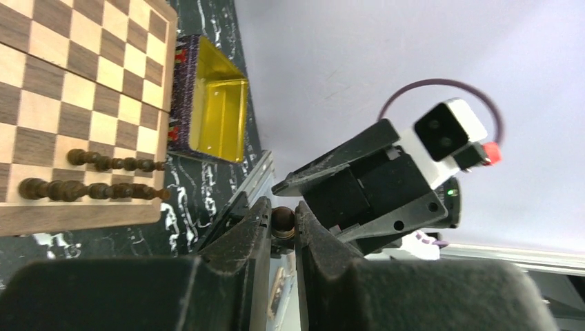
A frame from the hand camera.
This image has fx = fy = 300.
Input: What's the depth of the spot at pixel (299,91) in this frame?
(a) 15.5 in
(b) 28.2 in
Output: (b) 28.2 in
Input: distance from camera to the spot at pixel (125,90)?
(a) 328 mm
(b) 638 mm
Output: (a) 328 mm
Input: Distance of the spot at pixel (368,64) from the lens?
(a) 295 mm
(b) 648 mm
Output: (b) 648 mm
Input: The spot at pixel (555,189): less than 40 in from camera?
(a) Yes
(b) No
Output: (a) Yes
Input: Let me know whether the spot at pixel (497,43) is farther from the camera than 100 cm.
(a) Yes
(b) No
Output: (b) No
